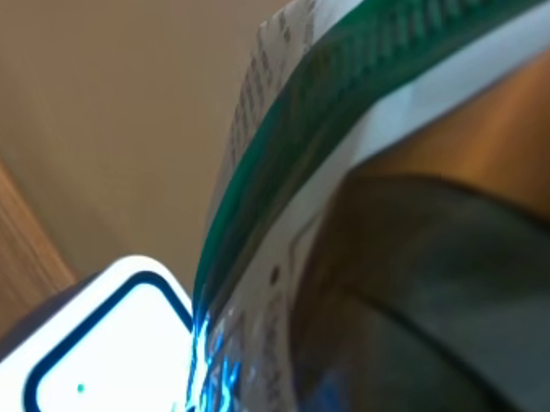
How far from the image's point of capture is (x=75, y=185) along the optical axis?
11.51 inches

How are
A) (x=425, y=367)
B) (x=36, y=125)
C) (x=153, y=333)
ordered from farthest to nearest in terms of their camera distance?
1. (x=36, y=125)
2. (x=153, y=333)
3. (x=425, y=367)

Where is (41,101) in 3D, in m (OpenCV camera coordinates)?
(-0.128, -0.057, 0.280)

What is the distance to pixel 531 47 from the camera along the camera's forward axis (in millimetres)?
58

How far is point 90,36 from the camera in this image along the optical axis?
0.866 ft

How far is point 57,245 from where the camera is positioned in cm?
30.8

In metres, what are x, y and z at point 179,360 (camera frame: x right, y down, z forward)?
(-0.044, 0.071, 0.235)

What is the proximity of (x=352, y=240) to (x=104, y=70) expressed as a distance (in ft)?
0.786

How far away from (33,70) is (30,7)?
1.24 inches

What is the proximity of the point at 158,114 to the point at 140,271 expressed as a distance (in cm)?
8.5

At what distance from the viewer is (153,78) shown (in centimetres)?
26.5

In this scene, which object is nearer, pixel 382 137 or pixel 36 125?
pixel 382 137

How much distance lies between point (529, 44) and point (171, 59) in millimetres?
223

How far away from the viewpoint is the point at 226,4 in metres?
0.247

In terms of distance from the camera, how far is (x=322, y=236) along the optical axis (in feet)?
0.215

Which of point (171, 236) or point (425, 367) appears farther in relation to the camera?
point (171, 236)

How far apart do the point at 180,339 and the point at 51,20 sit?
17.5 cm

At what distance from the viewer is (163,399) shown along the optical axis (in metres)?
0.223

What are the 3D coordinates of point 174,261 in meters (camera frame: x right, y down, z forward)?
(-0.057, 0.032, 0.295)

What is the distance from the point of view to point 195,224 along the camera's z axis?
285 millimetres

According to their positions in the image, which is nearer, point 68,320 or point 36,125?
point 68,320

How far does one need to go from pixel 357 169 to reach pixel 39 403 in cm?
16.8

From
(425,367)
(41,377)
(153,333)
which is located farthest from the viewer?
(153,333)
